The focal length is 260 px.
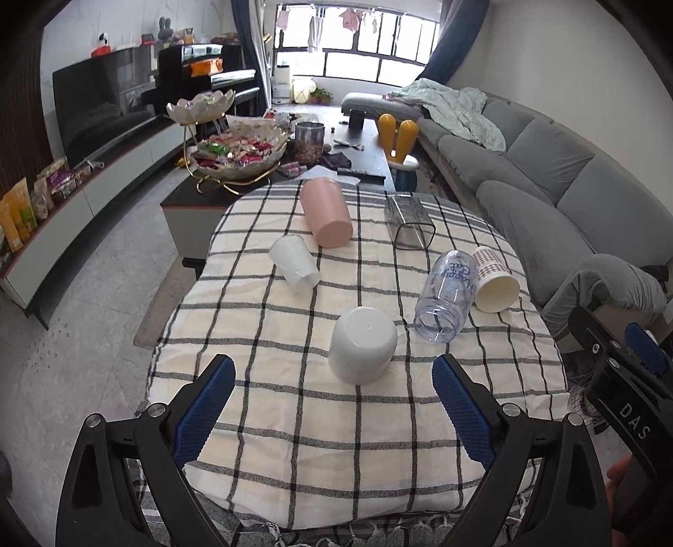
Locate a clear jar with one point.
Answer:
(444, 297)

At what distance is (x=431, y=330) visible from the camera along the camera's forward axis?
28.7 cm

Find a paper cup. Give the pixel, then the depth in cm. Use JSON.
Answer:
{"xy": [494, 280], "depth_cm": 30.7}

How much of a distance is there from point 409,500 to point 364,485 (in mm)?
51

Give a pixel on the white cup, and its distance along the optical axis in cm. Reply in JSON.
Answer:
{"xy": [363, 346], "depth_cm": 22.5}

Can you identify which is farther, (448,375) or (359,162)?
(359,162)

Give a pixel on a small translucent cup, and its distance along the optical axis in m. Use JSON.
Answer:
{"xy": [295, 263], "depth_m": 0.317}

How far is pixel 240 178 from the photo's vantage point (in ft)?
1.976

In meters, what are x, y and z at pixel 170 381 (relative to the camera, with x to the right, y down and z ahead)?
(-0.184, 0.108, 0.235)

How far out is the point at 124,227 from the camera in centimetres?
114.4

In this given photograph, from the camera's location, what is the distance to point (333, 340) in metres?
0.244

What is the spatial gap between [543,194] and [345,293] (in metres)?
1.546

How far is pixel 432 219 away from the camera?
490mm

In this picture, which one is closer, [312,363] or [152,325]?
[312,363]

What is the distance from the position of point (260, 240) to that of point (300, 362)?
21.6cm

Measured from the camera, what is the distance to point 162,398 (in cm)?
22.0

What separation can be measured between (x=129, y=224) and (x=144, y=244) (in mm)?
314

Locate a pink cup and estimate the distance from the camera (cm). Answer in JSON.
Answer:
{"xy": [326, 213], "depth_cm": 36.6}

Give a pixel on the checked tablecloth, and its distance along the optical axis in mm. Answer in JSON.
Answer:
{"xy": [295, 442], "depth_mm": 215}

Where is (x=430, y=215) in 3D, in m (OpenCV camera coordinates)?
(0.202, -0.146, 0.496)

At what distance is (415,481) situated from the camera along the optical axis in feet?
0.634

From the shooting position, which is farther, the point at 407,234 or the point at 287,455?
the point at 407,234

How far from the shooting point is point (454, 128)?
5.086 ft
